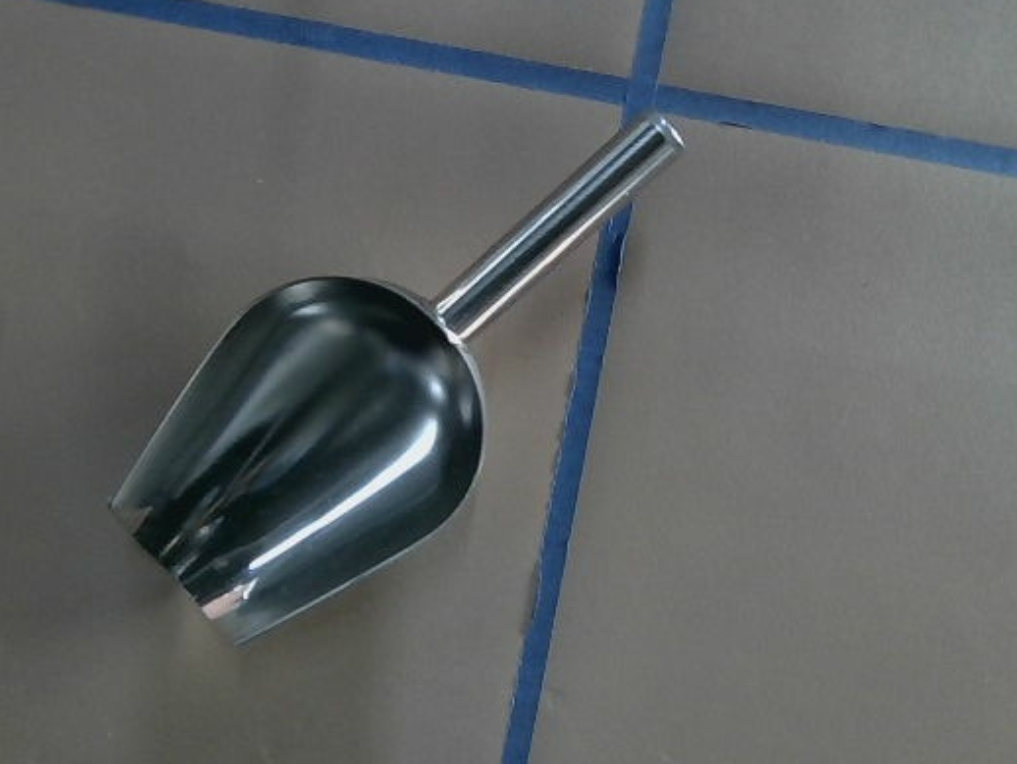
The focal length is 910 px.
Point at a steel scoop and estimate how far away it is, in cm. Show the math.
Location: (319, 442)
Edge pixels: (180, 580), (638, 122)
Size in pixels = sqrt((638 - 180)^2 + (580 - 122)^2) = 648 px
Actual size ≈ 23.2 cm
Depth = focal length * actual size / size in pixels = 910 * 23.2 / 648 = 32.6 cm
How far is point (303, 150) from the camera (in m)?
0.34
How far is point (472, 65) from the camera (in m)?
0.34
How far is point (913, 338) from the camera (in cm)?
34.0
